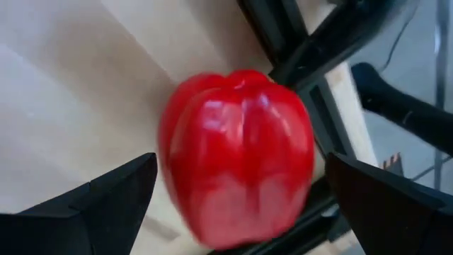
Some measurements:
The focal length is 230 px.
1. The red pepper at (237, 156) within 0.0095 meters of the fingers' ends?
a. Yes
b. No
b. No
